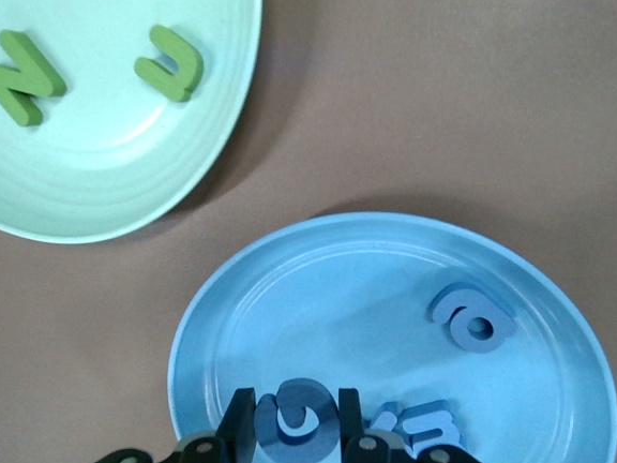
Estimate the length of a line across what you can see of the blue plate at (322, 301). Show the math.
Actual size ≈ 17.6 cm
Edges: (189, 304), (614, 390)
Size in pixels = sqrt((614 - 189)^2 + (390 - 304)^2) = 434 px
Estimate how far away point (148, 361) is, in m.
0.231
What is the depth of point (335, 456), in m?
0.220
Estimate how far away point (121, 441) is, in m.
0.252
